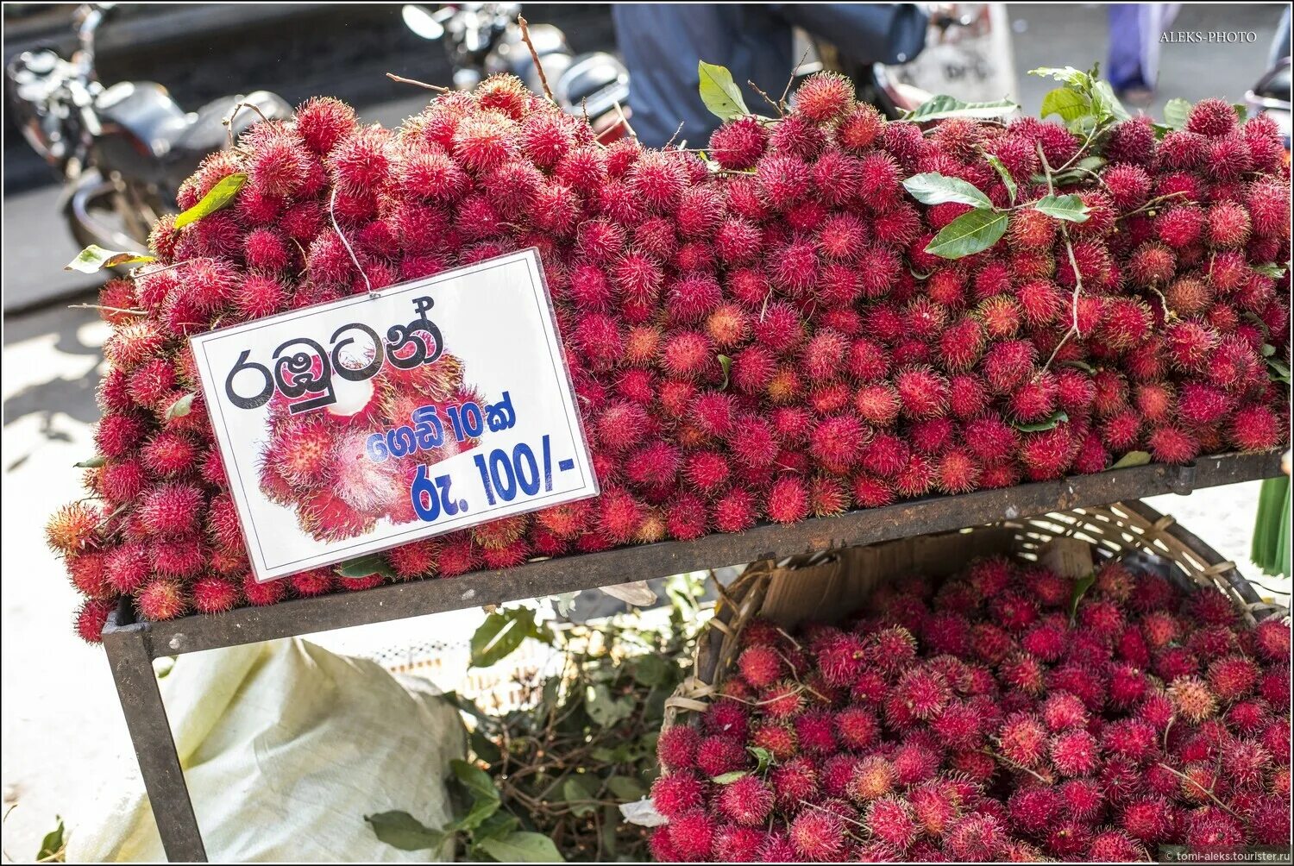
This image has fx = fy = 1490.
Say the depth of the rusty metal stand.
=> The estimated depth of the rusty metal stand from the camera is 1.17 m.
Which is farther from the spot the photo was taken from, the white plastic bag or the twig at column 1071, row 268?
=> Of the white plastic bag and the twig at column 1071, row 268, the more remote from the camera is the white plastic bag.
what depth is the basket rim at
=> In camera coordinates, the basket rim has a depth of 1.44 m.
